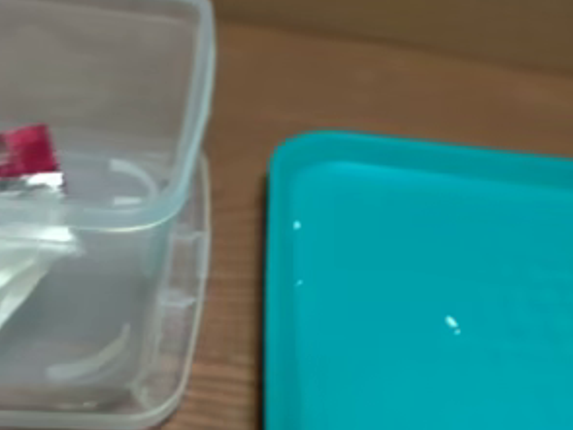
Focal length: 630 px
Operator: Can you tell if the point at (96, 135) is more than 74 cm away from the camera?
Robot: no
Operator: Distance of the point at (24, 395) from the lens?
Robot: 23.5 cm
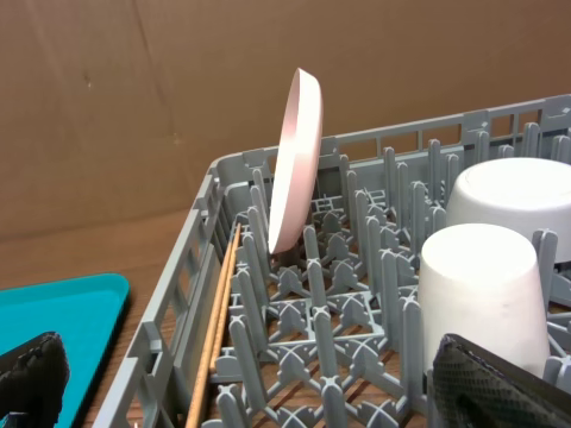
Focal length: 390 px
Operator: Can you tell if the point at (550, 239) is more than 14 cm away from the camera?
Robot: yes
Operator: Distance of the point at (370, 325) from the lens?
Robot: 32.6 cm
